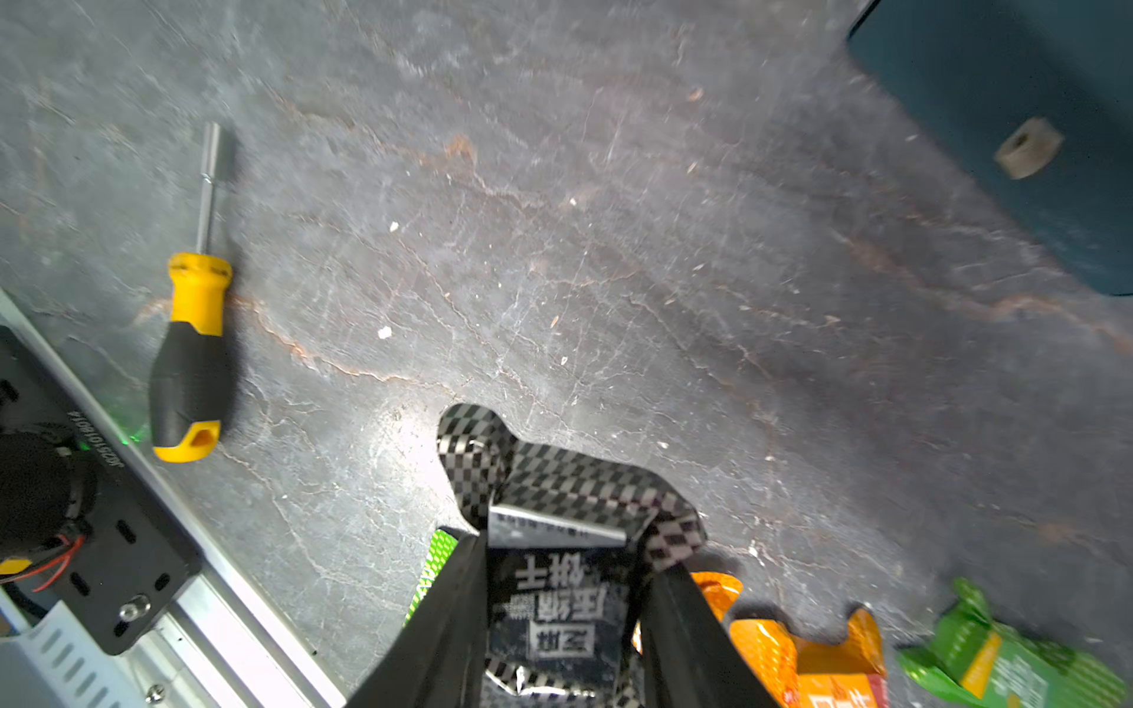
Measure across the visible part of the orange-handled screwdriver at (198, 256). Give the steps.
True size ≈ 18.3 cm
Opposite edges: (185, 462), (207, 124)
Size in the image = sqrt((207 - 185)^2 + (462 - 124)^2) = 339 px
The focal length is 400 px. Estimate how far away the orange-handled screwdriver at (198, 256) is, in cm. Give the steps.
Distance from the camera = focal length * true size / size in the image = 400 * 18.3 / 339 = 21.6 cm
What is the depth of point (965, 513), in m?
0.214
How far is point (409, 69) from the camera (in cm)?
24.2
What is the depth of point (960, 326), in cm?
21.8
